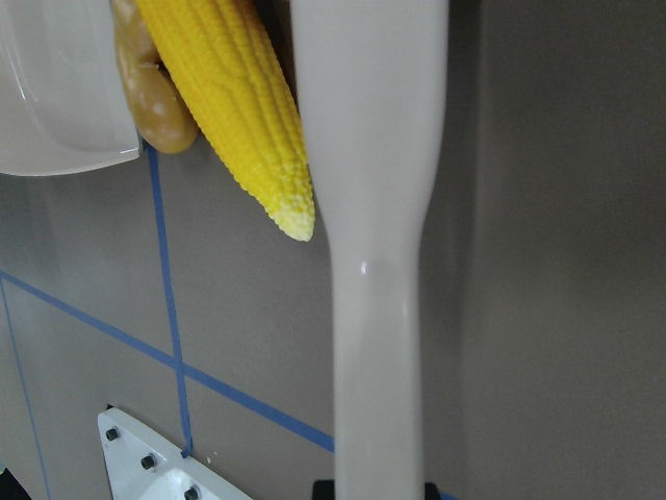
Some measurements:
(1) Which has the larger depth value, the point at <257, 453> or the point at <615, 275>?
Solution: point at <257, 453>
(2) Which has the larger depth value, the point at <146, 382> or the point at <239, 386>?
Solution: point at <146, 382>
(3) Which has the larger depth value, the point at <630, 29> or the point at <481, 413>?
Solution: point at <481, 413>
